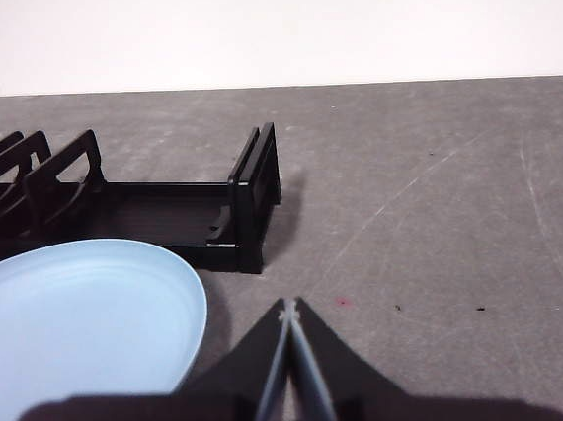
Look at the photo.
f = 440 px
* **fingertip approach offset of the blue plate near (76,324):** 149 millimeters
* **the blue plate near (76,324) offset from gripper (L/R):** Left: 148 millimeters
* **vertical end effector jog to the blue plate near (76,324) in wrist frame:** Down: 106 millimeters
